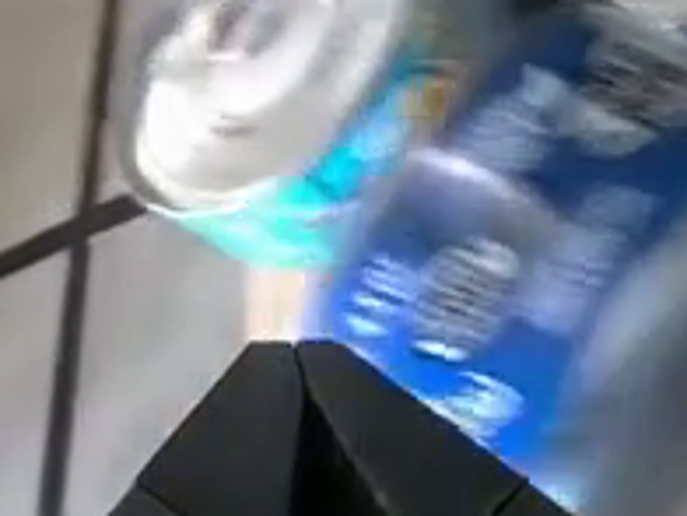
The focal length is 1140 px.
In this image, the depth of the spot at pixel (x=317, y=201) is roughly 228 millimeters.
The spot at pixel (x=383, y=57) and the spot at pixel (x=43, y=359) are 1947 millimeters apart.
The z-distance from the camera to the spot at pixel (x=383, y=57) is 216 millimeters.
Seen from the camera, of the spot at pixel (x=141, y=373) and the spot at pixel (x=404, y=219) the further one is the spot at pixel (x=141, y=373).
The spot at pixel (x=317, y=201) lies at a distance from the spot at pixel (x=141, y=373) of about 1699 millimeters.
The distance between the camera and the spot at pixel (x=292, y=275) comes out to 251 millimeters.
